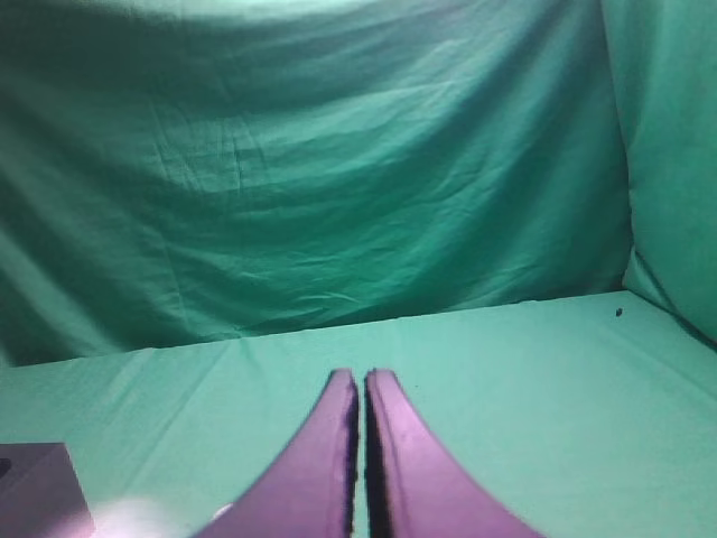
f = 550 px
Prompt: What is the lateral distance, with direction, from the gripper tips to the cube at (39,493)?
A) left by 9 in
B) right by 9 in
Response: A

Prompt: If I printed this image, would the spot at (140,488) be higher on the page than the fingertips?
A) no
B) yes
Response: A

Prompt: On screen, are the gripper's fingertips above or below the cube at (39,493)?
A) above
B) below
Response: A

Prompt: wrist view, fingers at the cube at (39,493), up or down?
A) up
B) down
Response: B

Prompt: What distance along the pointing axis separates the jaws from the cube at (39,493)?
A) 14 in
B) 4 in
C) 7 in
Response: C

